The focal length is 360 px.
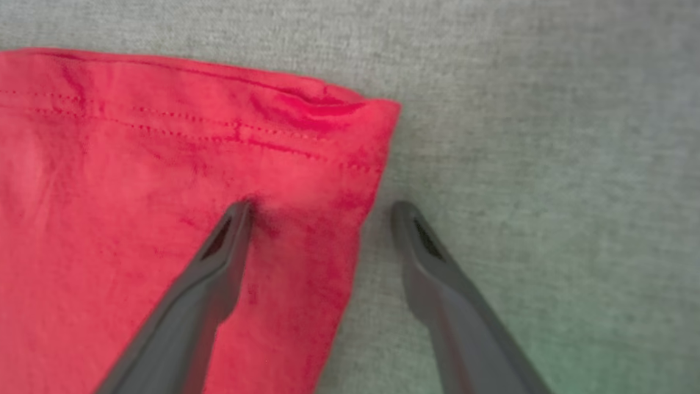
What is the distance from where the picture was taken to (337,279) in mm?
96

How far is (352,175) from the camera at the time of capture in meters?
0.09

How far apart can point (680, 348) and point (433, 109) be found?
0.271 ft

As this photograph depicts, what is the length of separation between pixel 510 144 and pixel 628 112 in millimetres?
27

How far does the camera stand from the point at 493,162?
0.10 meters

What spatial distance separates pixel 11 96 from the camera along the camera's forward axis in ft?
0.36

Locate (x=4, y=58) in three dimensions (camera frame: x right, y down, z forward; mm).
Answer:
(-120, -48, 109)

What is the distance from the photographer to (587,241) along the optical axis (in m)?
0.09

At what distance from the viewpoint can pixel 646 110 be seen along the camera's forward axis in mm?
88

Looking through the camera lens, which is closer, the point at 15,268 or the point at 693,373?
the point at 693,373

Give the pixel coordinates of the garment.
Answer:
(69, 224)

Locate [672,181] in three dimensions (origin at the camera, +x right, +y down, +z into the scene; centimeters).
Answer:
(7.5, -0.4, 8.7)

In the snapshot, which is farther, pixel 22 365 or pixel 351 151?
pixel 22 365

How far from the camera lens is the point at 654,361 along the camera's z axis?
0.295 ft

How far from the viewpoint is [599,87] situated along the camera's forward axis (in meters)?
0.09

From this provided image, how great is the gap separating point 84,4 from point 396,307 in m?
0.14
